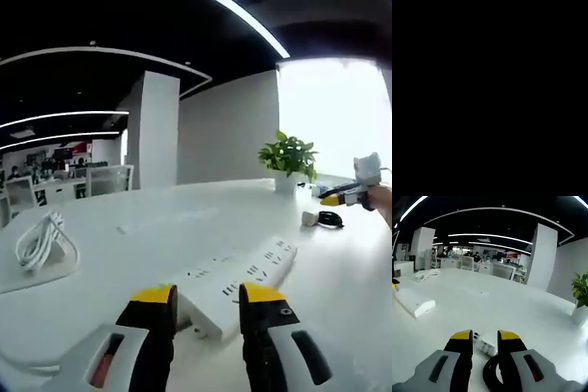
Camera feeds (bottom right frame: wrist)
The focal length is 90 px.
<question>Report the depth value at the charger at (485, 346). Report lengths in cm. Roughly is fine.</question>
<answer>15 centimetres</answer>
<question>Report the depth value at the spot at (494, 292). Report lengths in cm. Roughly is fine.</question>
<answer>50 centimetres</answer>
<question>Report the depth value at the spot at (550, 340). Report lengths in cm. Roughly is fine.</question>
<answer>20 centimetres</answer>
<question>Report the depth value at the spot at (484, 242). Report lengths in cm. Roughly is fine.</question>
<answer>466 centimetres</answer>
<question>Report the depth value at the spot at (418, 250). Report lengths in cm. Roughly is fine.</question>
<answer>283 centimetres</answer>
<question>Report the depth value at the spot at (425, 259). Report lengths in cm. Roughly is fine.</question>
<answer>301 centimetres</answer>
